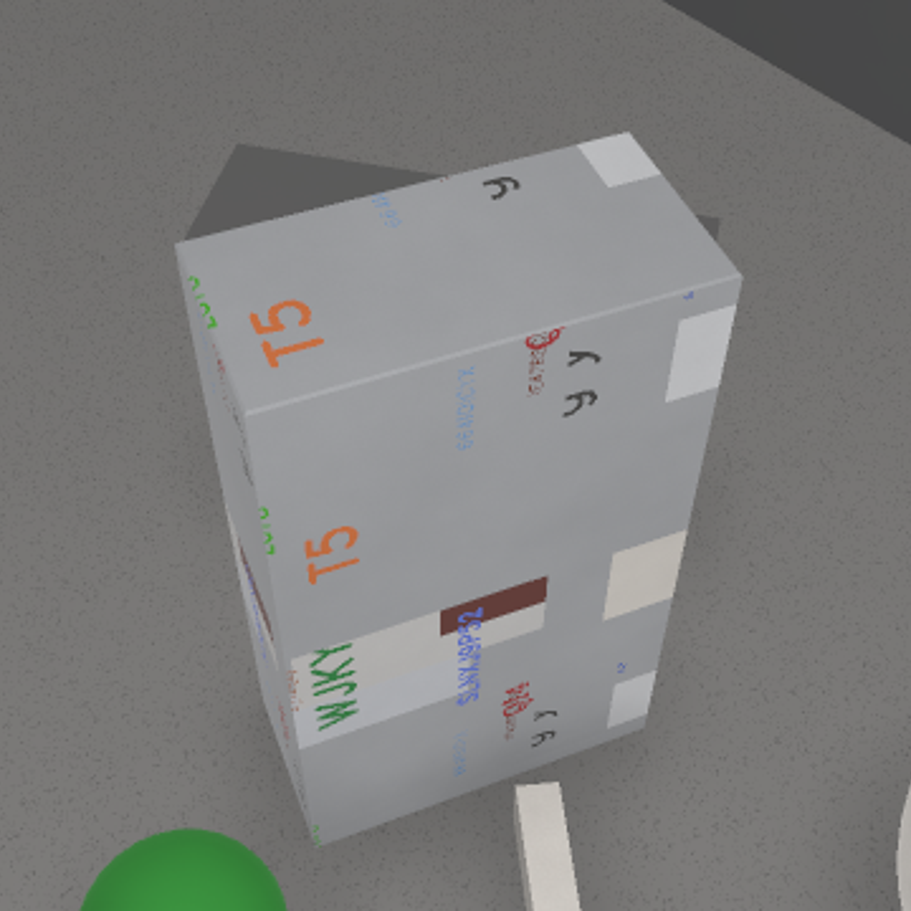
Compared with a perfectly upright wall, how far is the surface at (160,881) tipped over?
81°

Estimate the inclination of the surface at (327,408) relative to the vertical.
0°

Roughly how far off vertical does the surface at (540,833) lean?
90°

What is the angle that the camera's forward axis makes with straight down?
41°

